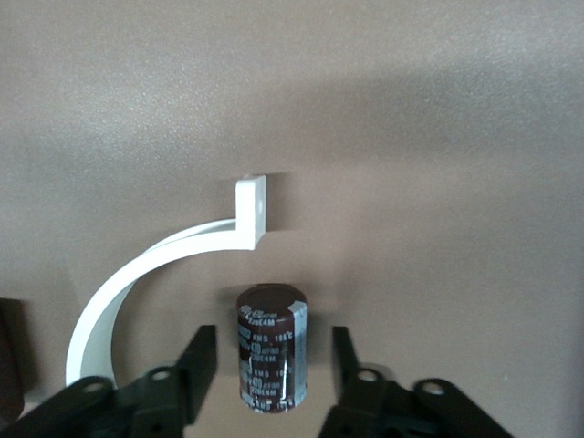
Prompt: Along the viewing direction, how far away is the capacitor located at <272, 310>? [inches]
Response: 5.4

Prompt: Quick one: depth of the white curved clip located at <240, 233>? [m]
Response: 0.127

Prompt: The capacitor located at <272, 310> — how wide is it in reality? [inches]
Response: 1.0

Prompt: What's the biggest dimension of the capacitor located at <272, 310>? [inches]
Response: 2.0

